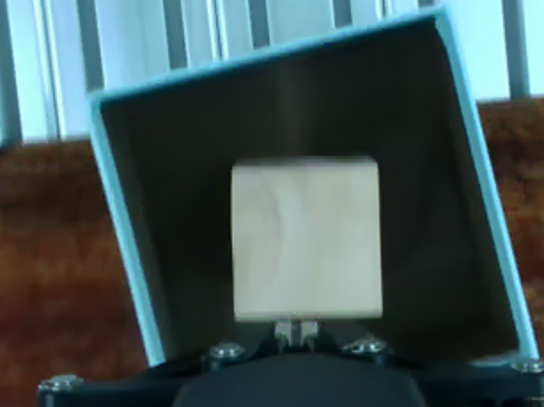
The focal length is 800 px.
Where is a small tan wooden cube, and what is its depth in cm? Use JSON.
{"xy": [305, 200], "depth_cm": 32.1}
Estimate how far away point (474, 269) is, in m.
0.381
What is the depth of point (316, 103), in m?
0.377
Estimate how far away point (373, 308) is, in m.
0.322
